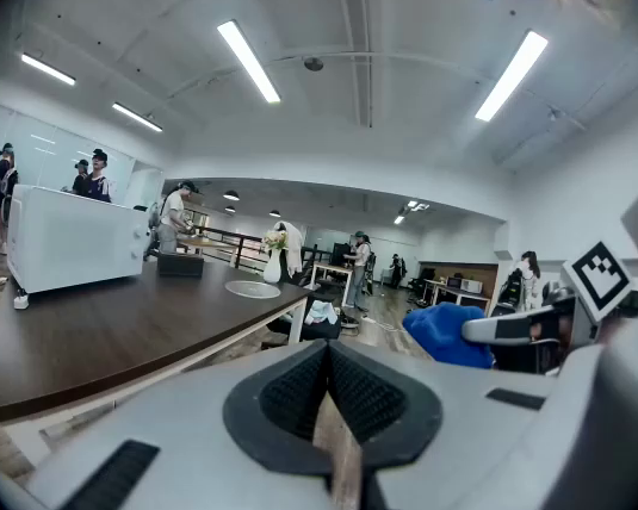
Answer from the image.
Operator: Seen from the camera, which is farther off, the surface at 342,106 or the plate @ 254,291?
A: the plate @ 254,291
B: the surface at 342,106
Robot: B
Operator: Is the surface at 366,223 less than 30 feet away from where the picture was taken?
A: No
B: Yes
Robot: B
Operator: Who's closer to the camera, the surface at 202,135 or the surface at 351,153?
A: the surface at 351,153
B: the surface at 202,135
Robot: A
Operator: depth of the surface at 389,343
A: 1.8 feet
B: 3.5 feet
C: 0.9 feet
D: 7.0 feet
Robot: D
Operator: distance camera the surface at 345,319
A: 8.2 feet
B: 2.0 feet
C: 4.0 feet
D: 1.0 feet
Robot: A
